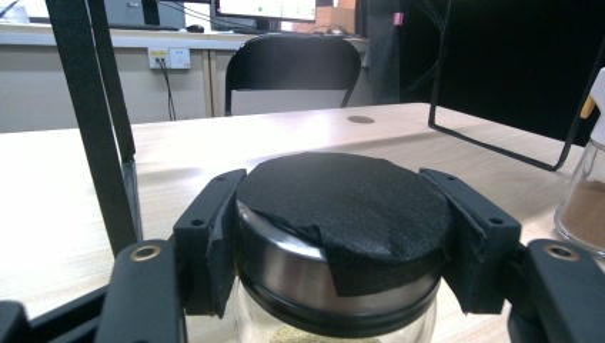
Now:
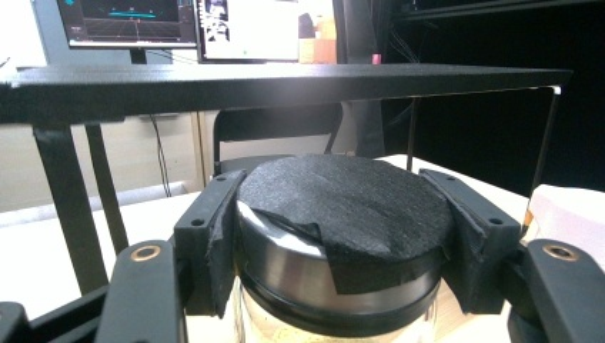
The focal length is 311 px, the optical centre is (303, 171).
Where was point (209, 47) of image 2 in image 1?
[223, 2]
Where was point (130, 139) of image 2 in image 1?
[141, 91]
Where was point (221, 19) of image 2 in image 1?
out of view
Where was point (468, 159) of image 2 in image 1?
hidden
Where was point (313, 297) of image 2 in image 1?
moved
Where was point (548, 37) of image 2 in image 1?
out of view
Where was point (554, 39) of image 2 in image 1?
out of view
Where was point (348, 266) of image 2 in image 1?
on the gripper
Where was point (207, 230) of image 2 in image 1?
on the gripper
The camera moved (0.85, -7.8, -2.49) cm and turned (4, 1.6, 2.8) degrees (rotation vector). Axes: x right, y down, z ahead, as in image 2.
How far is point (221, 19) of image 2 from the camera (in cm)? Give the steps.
Match in image 1: out of view, so can't triangulate
Depth ≈ 167.6 cm
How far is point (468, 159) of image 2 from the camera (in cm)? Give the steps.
Match in image 1: hidden, so can't triangulate
Depth ≈ 141.6 cm
